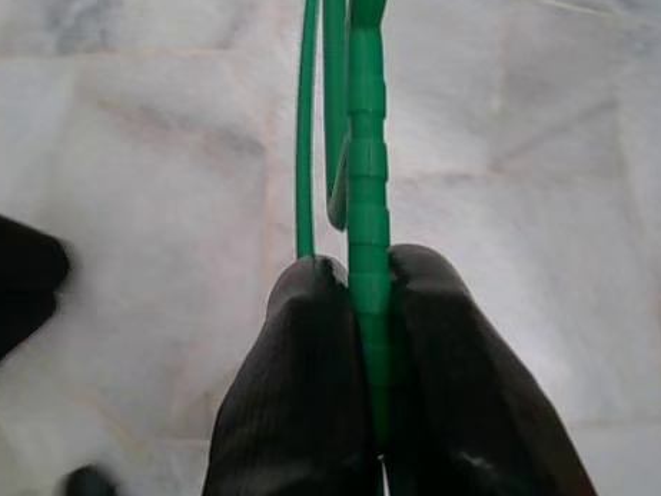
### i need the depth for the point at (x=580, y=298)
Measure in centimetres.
62.1 centimetres

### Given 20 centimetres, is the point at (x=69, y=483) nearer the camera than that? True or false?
false

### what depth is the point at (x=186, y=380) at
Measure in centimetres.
62.2 centimetres

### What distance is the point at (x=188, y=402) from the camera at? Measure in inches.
24.4 inches

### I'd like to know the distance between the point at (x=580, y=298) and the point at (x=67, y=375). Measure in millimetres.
565 millimetres

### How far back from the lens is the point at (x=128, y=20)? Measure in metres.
0.693 metres

